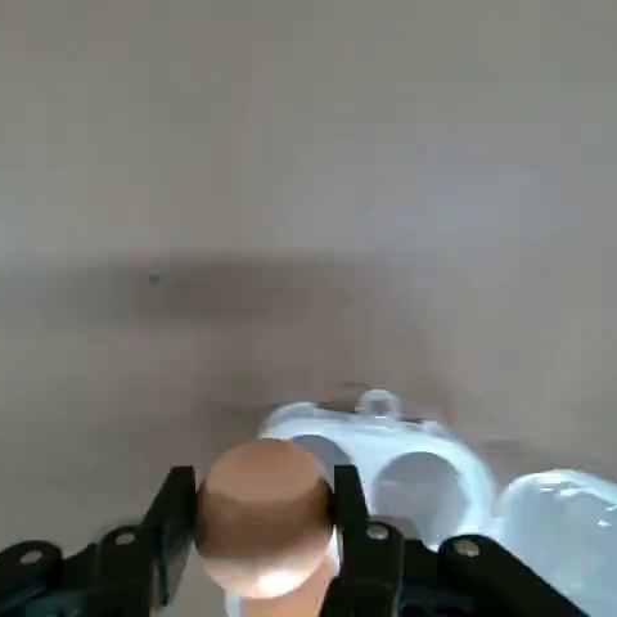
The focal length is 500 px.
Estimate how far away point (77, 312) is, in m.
0.235
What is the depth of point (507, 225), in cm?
21.9
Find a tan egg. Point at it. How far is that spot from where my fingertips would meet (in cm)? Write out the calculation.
Where the fingertips would meet: at (267, 485), depth ≈ 15.6 cm
Tan egg: at (262, 519), depth ≈ 13.9 cm
Ahead = object depth - fingertip depth = 13.9 - 15.6 = -1.7 cm
Right of the fingertips ≈ 0.0 cm
Down from the fingertips ≈ 0.4 cm
Total distance = sqrt(ahead^2 + right^2 + down^2) = sqrt((-1.7)^2 + 0.0^2 + 0.4^2) = 1.7 cm
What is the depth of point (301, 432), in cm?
20.6
